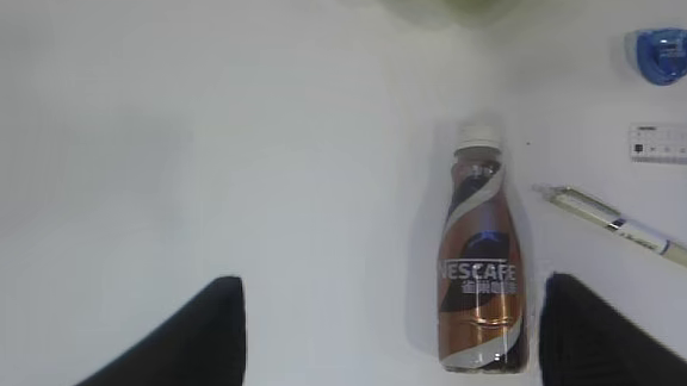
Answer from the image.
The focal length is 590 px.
For a two-finger grasp, how wide is the coffee bottle (meters)? Reply in plain English.
The coffee bottle measures 0.051 m across.
What's the camera depth reading for the coffee bottle (meters)? Reply in plain English.
From the viewpoint of this photo, the coffee bottle is 0.369 m away.
How long do you think the coffee bottle is (meters)? Reply in plain English.
The longest side of the coffee bottle is approximately 0.162 m.
Between the white cap at (475, 134) and the coffee bottle at (481, 280), what's the distance (meters)? Reply in plain English.
A string stretched from the white cap at (475, 134) to the coffee bottle at (481, 280) would measure 0.102 m.
